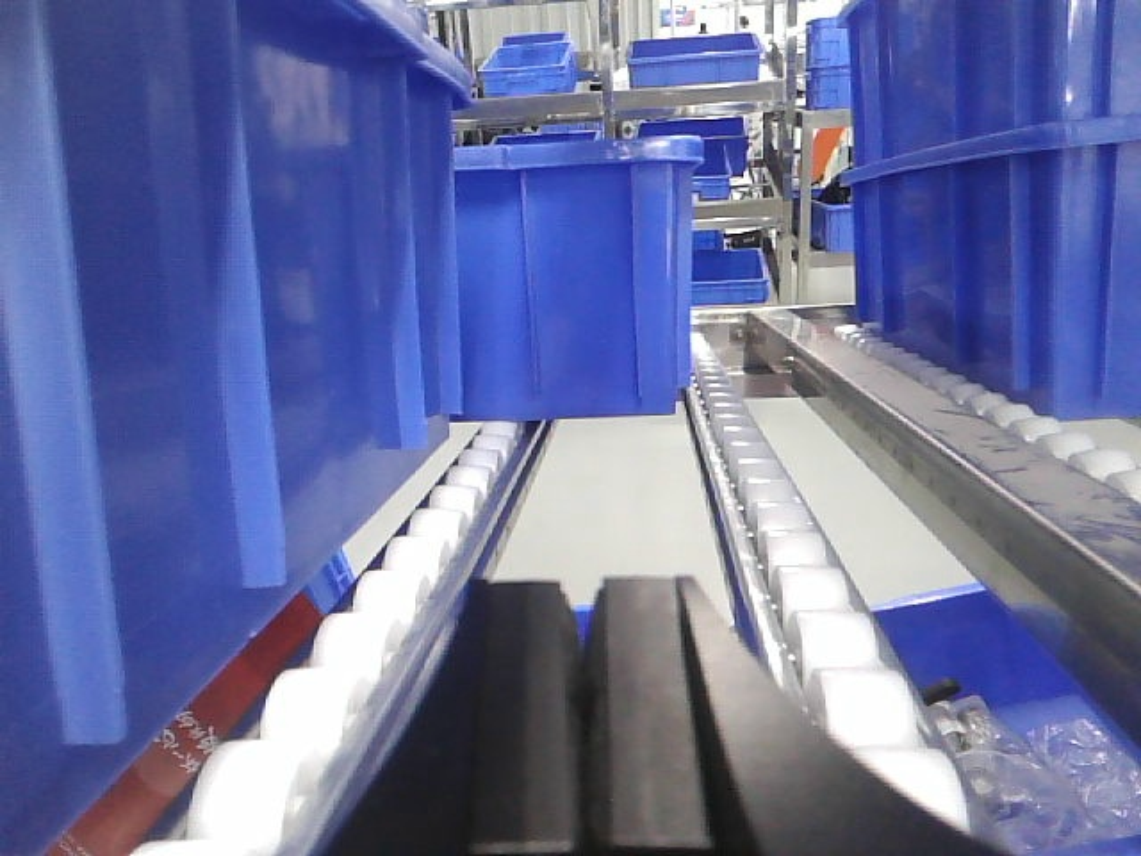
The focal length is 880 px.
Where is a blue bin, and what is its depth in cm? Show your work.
Pixel: (576, 232)
Opposite edges: (578, 143), (587, 413)
Apparent span = √((587 - 578)² + (413 - 143)²) = 270 px
True span ≈ 17.0 cm
Depth = focal length × true span / apparent span = 880 × 17.0 / 270 = 55.4 cm
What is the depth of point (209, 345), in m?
0.214
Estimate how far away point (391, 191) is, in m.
0.345
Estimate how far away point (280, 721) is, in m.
0.245
